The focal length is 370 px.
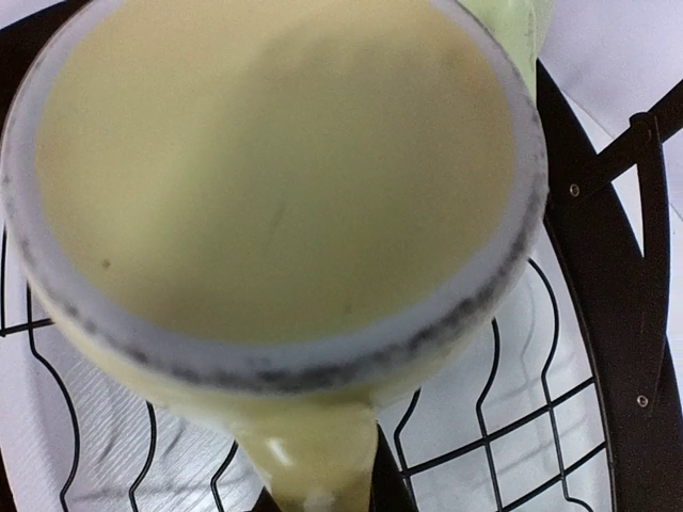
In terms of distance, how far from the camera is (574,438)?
13.1 cm

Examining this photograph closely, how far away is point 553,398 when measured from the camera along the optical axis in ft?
0.45

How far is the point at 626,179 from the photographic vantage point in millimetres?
211

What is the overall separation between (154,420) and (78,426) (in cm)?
3.8

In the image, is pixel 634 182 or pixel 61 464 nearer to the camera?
pixel 61 464

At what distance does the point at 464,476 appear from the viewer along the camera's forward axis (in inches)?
4.91

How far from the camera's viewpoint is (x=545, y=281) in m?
0.15

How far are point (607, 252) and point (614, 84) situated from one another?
0.20 metres

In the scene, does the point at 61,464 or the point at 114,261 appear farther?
the point at 61,464

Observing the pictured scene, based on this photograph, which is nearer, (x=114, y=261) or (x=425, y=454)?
(x=114, y=261)

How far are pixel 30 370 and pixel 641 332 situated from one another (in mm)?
266

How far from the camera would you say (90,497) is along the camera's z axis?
106mm

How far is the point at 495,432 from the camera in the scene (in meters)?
0.13

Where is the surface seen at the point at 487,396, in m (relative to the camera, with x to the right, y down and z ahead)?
(0.063, 0.058, 0.136)

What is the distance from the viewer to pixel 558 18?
0.679 ft

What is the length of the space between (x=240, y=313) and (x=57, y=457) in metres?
0.15

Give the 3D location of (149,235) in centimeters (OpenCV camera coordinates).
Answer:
(-2.3, -0.3, 4.3)
